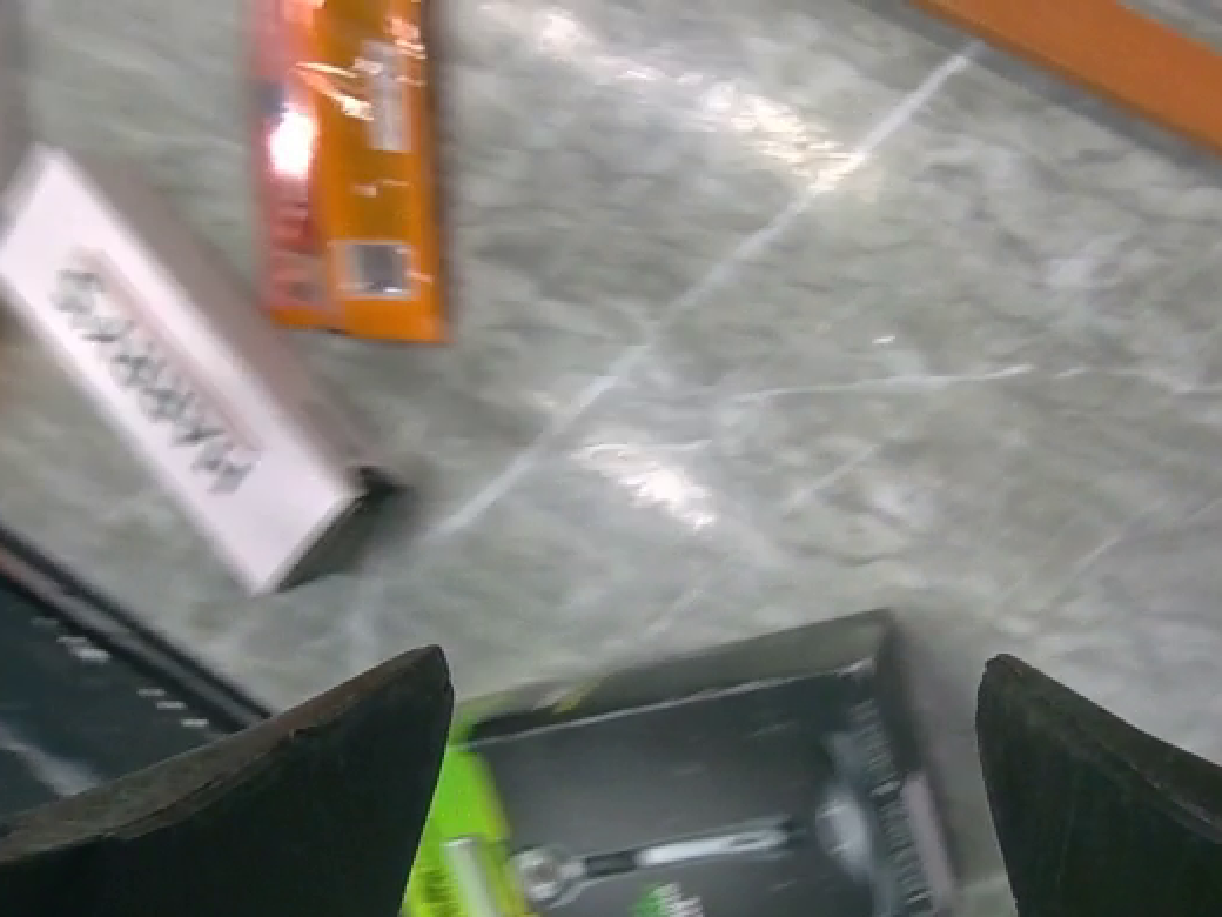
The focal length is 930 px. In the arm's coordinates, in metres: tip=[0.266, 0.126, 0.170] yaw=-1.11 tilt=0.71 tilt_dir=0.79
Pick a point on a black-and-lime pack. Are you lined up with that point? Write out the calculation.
Black-and-lime pack: at (713, 817)
Going straight down, the gripper lands at: (862, 515)
Error right in the image ~ -0.035 m
Error up in the image ~ -0.086 m
Image right, in the arm's axes = (cos(yaw), sin(yaw)) = (cos(-1.11), sin(-1.11)) = (0.445, -0.896)
Image up, in the arm's axes = (-sin(yaw), cos(yaw)) = (0.896, 0.445)
Move = error right * image right + error up * image up = -0.035 * (0.445, -0.896) + (-0.086) * (0.896, 0.445) = (-0.093, -0.007) m
Goal = tip + move = (0.266, 0.126) + (-0.093, -0.007) = (0.173, 0.119) m
Length of the move = sqrt((-0.093)**2 + (-0.007)**2) = 0.093 m
Lined up (within 0.02 m)? 0.093 >= 0.02, so no
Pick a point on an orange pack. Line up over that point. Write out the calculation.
Orange pack: at (341, 142)
Going straight down, the gripper lands at: (862, 515)
Error right in the image ~ -0.173 m
Error up in the image ~ 0.121 m
Image right, in the arm's axes = (cos(yaw), sin(yaw)) = (cos(-1.11), sin(-1.11)) = (0.445, -0.896)
Image up, in the arm's axes = (-sin(yaw), cos(yaw)) = (0.896, 0.445)
Move = error right * image right + error up * image up = -0.173 * (0.445, -0.896) + 0.121 * (0.896, 0.445) = (0.031, 0.209) m
Goal = tip + move = (0.266, 0.126) + (0.031, 0.209) = (0.297, 0.335) m
Length of the move = sqrt(0.031**2 + 0.209**2) = 0.211 m
Lined up already (within 0.02 m)? 0.211 >= 0.02, so no
